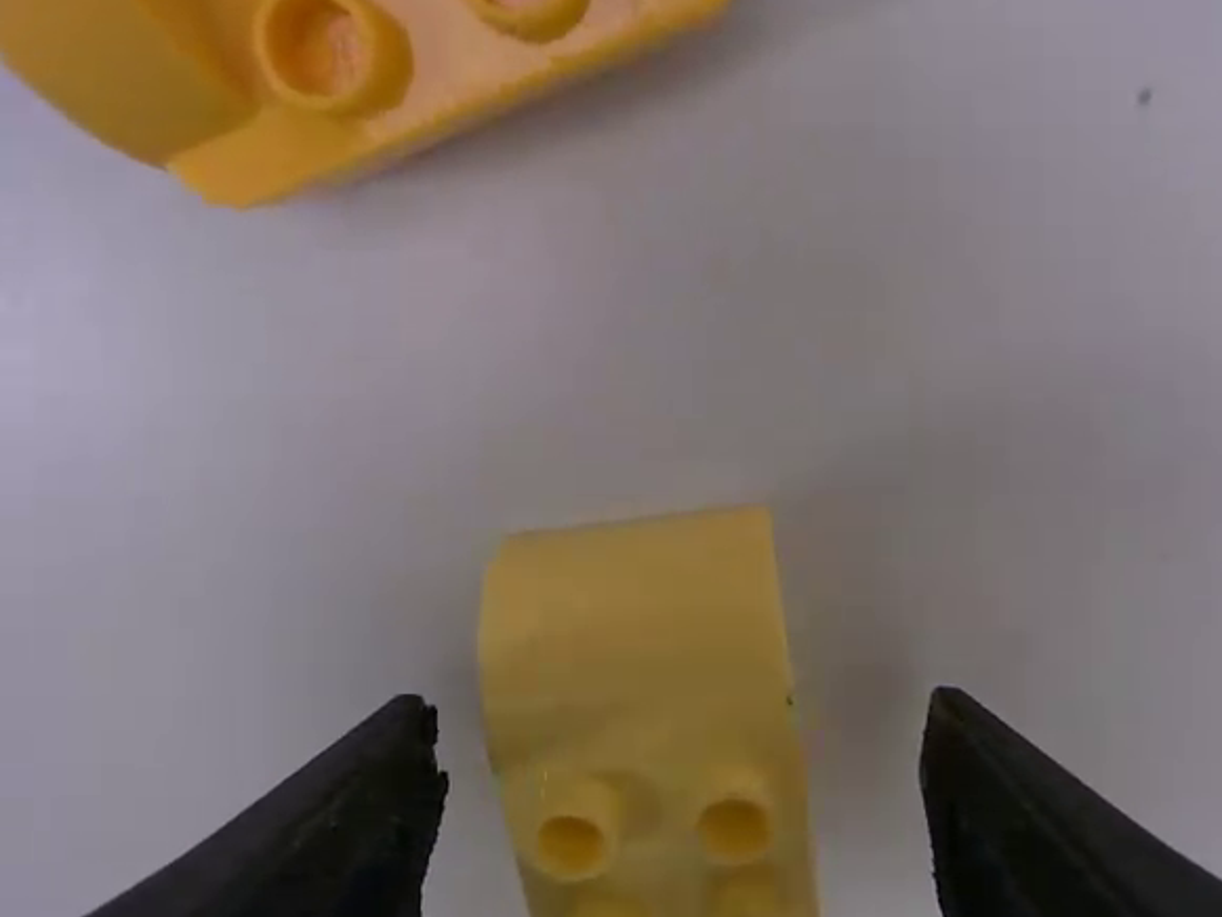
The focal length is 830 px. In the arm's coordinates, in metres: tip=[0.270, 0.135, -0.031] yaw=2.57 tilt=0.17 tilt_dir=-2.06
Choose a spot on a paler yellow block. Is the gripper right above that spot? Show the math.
Paler yellow block: pixel (646, 758)
Where the gripper would land: (681, 739)
Gap right in the picture ≈ -0.003 m
Gap up in the picture ≈ 0.010 m (measured in the arm's xy plane; from this camera angle, the point appears below the landing spot)
Picture right, in the arm's axes = (cos(yaw), sin(yaw)) = (cos(2.57), sin(2.57)) = (-0.841, 0.541)
Picture up, in the arm's axes = (-sin(yaw), cos(yaw)) = (-0.541, -0.841)
Move = gap right × picture right + gap up × picture up = -0.003 × (-0.841, 0.541) + 0.010 × (-0.541, -0.841) = (-0.003, -0.010) m
Target = tip + move = (0.270, 0.135) + (-0.003, -0.010) = (0.267, 0.125) m
Distance to move = √((-0.003)² + (-0.010)²) = 0.010 m
Lined up (within 0.02 m)? 0.010 < 0.02, so yes
